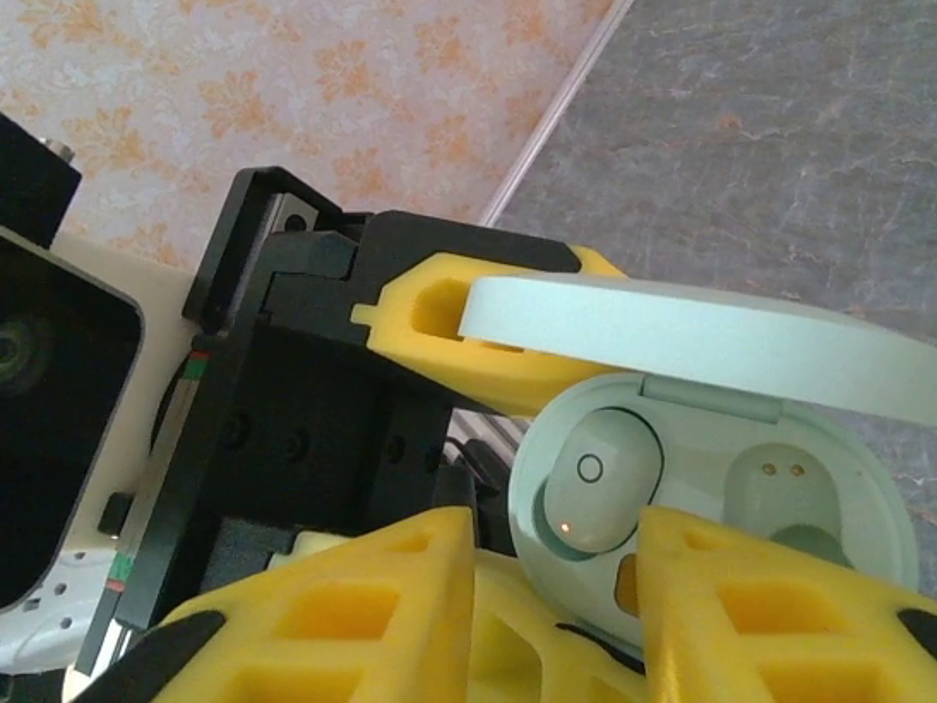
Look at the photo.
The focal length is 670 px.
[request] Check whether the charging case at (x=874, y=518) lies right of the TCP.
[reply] Yes
